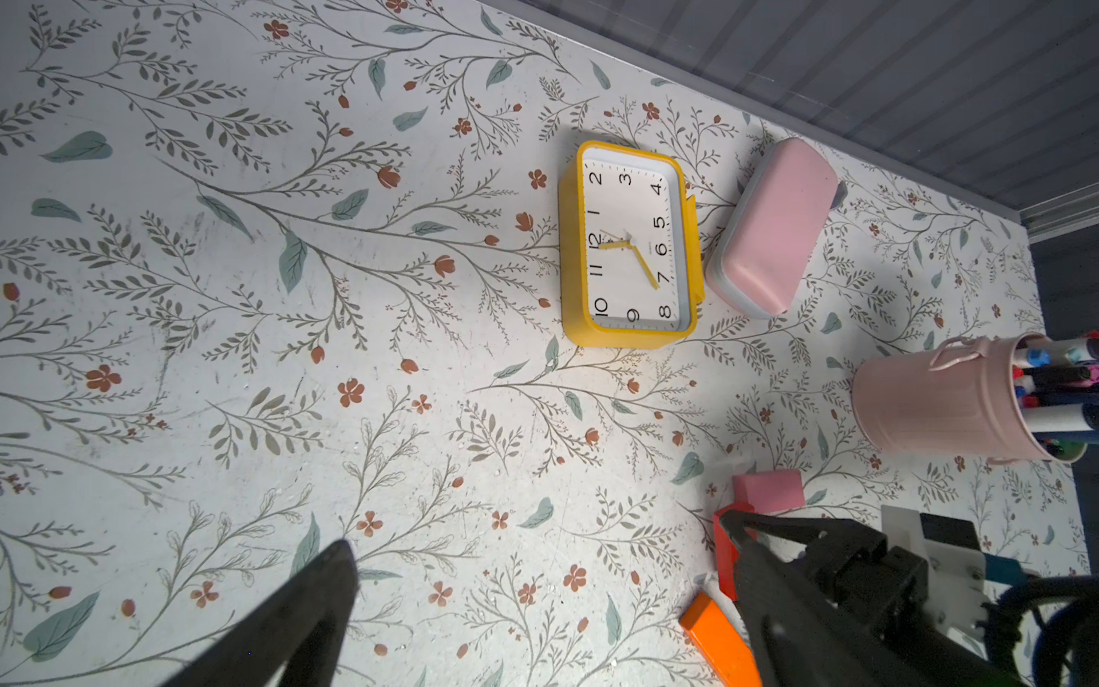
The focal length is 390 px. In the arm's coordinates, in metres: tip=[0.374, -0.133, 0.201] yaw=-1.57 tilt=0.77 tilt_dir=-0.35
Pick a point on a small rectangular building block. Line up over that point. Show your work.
Small rectangular building block: pixel (773, 492)
Going straight down, the gripper lands at: (465, 488)
Error right in the image ≈ 0.248 m
Error up in the image ≈ -0.011 m
Image right, in the arm's axes = (cos(yaw), sin(yaw)) = (cos(-1.57), sin(-1.57)) = (0.001, -1.000)
Image up, in the arm's axes = (-sin(yaw), cos(yaw)) = (1.000, 0.001)
Move = error right · image right + error up · image up = 0.248 · (0.001, -1.000) + (-0.011) · (1.000, 0.001) = (-0.011, -0.248) m
Goal = tip + move = (0.374, -0.133) + (-0.011, -0.248) = (0.363, -0.381) m
Distance to move = √((-0.011)² + (-0.248)²) = 0.248 m
Lined up already (within 0.02 m)? 0.248 ≥ 0.02, so no
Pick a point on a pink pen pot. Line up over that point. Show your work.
Pink pen pot: pixel (933, 402)
Going straight down, the gripper lands at: (465, 488)
Error right in the image ≈ 0.374 m
Error up in the image ≈ 0.056 m
Image right, in the arm's axes = (cos(yaw), sin(yaw)) = (cos(-1.57), sin(-1.57)) = (0.001, -1.000)
Image up, in the arm's axes = (-sin(yaw), cos(yaw)) = (1.000, 0.001)
Move = error right · image right + error up · image up = 0.374 · (0.001, -1.000) + 0.056 · (1.000, 0.001) = (0.056, -0.374) m
Goal = tip + move = (0.374, -0.133) + (0.056, -0.374) = (0.430, -0.507) m
Distance to move = √(0.056² + (-0.374)²) = 0.378 m
Lined up already (within 0.02 m)? 0.378 ≥ 0.02, so no
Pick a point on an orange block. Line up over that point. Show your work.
Orange block: pixel (704, 621)
Going straight down, the gripper lands at: (465, 488)
Error right in the image ≈ 0.174 m
Error up in the image ≈ -0.092 m
Image right, in the arm's axes = (cos(yaw), sin(yaw)) = (cos(-1.57), sin(-1.57)) = (0.001, -1.000)
Image up, in the arm's axes = (-sin(yaw), cos(yaw)) = (1.000, 0.001)
Move = error right · image right + error up · image up = 0.174 · (0.001, -1.000) + (-0.092) · (1.000, 0.001) = (-0.092, -0.174) m
Goal = tip + move = (0.374, -0.133) + (-0.092, -0.174) = (0.282, -0.307) m
Distance to move = √((-0.092)² + (-0.174)²) = 0.197 m
Lined up already (within 0.02 m)? 0.197 ≥ 0.02, so no
